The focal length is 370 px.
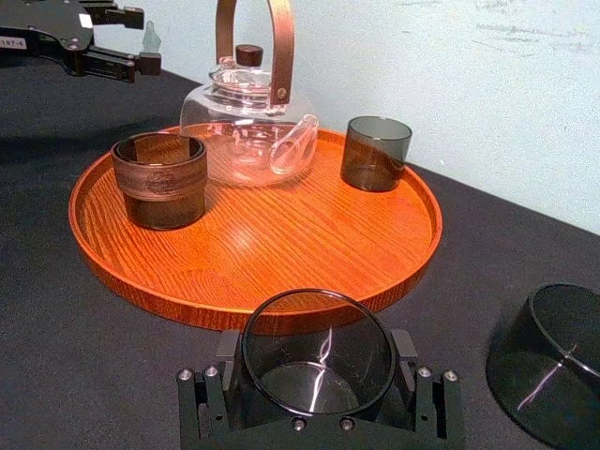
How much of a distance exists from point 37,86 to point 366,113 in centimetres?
52.8

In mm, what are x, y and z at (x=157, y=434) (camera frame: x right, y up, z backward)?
(-69, -97, -174)

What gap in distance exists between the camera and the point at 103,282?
0.249 metres

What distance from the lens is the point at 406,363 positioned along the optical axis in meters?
0.159

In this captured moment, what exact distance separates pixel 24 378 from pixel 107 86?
0.568 m

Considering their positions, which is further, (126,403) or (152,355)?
(152,355)

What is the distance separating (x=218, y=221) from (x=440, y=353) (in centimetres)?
20.0

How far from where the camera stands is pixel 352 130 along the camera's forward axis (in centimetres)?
36.9

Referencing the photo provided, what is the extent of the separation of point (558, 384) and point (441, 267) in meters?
0.135

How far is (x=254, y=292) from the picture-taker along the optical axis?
25.3cm

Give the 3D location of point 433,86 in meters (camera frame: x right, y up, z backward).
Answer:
(0.151, 0.166, -0.422)

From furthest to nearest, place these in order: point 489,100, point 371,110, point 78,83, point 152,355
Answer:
point 78,83 → point 371,110 → point 489,100 → point 152,355

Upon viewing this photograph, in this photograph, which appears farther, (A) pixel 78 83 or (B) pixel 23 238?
(A) pixel 78 83

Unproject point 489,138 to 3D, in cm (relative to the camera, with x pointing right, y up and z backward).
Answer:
(20.7, 10.2, -40.3)

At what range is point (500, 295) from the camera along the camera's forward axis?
275 mm

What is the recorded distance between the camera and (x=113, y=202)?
1.070 feet

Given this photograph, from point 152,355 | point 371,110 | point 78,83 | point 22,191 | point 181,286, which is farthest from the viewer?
point 78,83

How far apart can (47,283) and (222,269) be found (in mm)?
117

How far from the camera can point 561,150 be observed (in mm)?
364

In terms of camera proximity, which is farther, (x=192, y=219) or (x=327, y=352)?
(x=192, y=219)

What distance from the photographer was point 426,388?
0.146m

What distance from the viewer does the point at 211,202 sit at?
343mm

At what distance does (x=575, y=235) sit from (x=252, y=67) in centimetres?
35.2
